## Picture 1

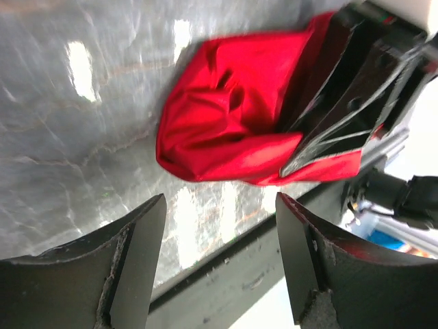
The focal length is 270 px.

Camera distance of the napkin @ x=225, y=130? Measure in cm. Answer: 16.7 cm
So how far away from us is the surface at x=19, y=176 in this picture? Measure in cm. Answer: 11.4 cm
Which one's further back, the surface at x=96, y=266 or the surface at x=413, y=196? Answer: the surface at x=413, y=196
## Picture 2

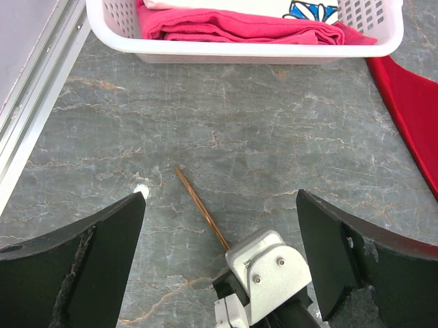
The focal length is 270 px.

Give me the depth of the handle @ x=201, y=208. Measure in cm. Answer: 34.6 cm
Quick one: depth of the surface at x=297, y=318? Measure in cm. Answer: 21.8 cm
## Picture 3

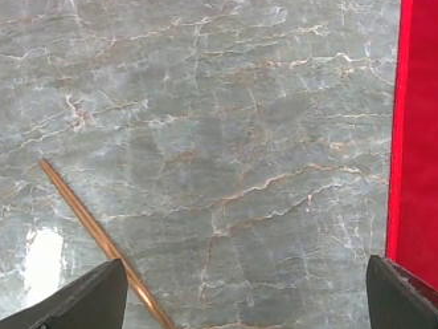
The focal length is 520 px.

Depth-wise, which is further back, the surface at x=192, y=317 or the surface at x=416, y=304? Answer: the surface at x=192, y=317
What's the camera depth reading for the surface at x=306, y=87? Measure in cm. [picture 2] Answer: 39.9 cm
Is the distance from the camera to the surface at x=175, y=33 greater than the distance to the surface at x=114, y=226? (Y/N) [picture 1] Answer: Y
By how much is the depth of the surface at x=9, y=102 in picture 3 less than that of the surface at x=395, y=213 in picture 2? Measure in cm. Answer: 7.5 cm
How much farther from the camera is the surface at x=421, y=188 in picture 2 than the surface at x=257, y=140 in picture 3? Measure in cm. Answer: 6.1 cm
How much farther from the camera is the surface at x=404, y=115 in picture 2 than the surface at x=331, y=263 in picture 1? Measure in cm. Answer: 34.4 cm
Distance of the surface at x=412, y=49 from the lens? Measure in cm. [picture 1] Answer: 15.6 cm
